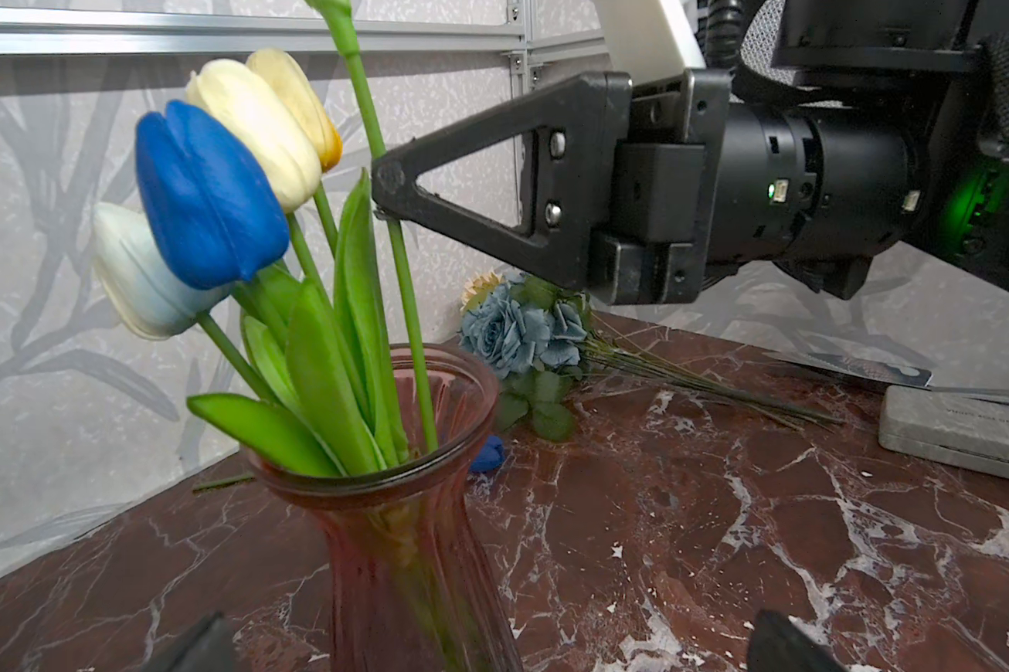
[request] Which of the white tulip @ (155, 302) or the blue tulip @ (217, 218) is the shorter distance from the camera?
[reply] Should be the blue tulip.
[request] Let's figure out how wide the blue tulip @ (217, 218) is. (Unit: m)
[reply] 0.028 metres wide.
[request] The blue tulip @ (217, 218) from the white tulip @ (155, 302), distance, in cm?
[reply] Around 6.3 centimetres, point to point.
